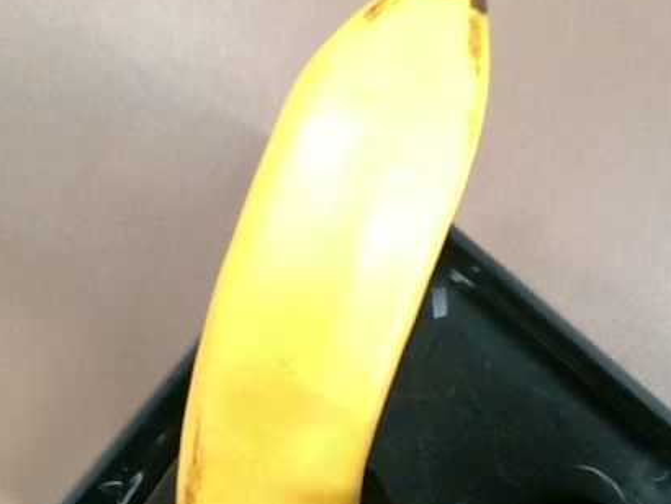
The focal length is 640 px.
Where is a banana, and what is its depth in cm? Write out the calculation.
Position in the image: (360, 180)
Opposite edges: (216, 286), (409, 331)
Span in pixels = √((409 - 216)² + (331 - 286)²) = 198 px
Real span ≈ 3.4 cm
Depth = focal length × real span / span in pixels = 640 × 3.4 / 198 = 11.0 cm
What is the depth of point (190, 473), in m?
0.115
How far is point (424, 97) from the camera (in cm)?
10.1
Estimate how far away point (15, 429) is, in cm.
35.6
